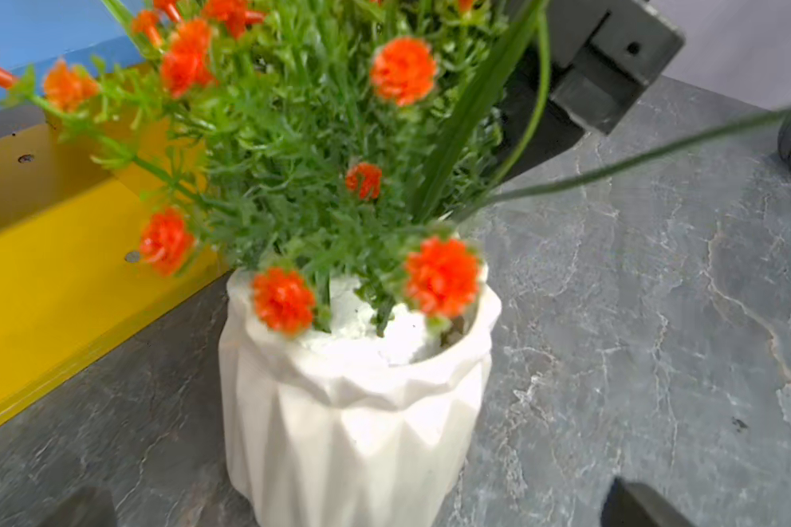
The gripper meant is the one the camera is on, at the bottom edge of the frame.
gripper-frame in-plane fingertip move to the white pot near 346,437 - left: 0.1 centimetres, then down: 2.9 centimetres
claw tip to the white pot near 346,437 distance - 5.2 centimetres
